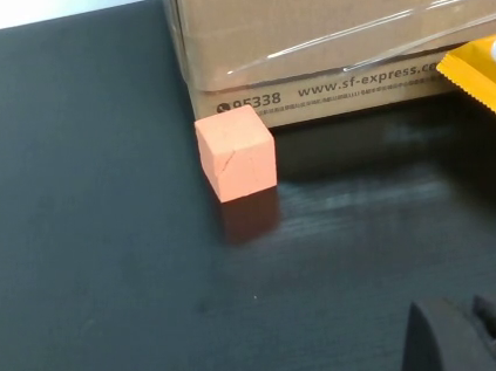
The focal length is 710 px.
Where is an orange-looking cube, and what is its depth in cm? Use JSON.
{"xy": [237, 145], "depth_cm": 38.6}
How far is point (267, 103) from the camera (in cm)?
43.0
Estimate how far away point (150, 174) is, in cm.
43.6
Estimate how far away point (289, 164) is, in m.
0.424
